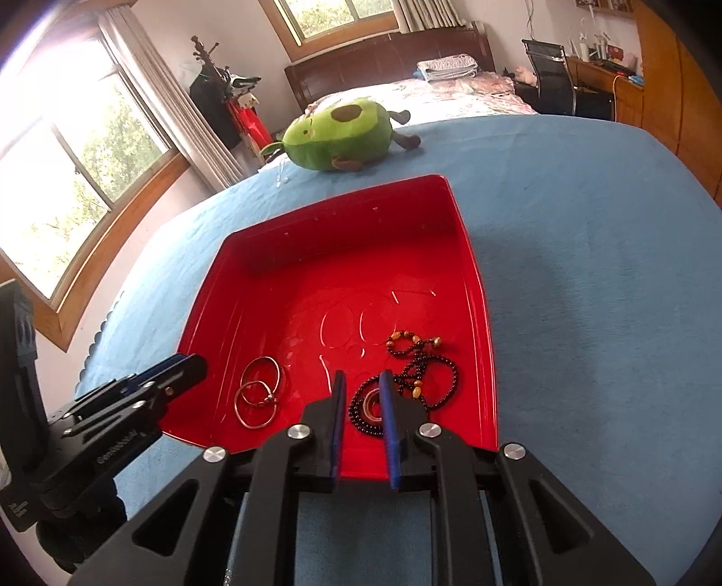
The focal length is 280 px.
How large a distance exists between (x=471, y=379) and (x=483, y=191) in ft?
0.706

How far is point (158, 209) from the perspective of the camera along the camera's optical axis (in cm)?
128.5

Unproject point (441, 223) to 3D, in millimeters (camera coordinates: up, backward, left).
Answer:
(78, -243, -75)

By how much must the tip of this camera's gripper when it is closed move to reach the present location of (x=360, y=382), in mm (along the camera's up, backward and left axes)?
(-21, -76, 1)

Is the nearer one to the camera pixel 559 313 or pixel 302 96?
pixel 559 313

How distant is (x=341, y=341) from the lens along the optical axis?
0.760 ft

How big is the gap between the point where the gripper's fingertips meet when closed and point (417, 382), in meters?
0.065

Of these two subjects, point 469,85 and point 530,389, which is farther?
point 469,85

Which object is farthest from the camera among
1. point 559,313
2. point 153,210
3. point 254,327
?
point 153,210

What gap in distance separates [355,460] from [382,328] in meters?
0.106

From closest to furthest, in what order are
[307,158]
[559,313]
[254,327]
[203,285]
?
[559,313], [203,285], [254,327], [307,158]

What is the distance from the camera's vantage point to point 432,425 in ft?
0.261

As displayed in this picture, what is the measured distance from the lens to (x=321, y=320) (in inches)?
9.92

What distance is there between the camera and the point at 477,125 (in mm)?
372

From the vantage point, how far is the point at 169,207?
53.58 inches

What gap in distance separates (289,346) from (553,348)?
0.220 m

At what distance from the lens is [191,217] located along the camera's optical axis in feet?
1.987

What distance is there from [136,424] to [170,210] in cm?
182.3

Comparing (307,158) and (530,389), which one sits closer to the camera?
(530,389)

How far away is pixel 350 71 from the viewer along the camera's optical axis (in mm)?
1715

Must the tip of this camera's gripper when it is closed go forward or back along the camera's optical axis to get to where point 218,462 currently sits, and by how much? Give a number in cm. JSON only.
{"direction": "back", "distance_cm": 6.9}

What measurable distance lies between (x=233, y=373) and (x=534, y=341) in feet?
0.883

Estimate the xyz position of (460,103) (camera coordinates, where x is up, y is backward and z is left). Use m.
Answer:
(1.179, -1.213, -0.578)

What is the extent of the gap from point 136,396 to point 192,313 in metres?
0.141

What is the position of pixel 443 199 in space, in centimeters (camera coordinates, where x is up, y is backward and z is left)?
(9.4, -22.3, -7.2)

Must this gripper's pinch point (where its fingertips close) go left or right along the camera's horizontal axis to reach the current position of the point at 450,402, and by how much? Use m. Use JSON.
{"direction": "right", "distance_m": 0.059}

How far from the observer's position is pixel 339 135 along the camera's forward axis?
34.7 centimetres
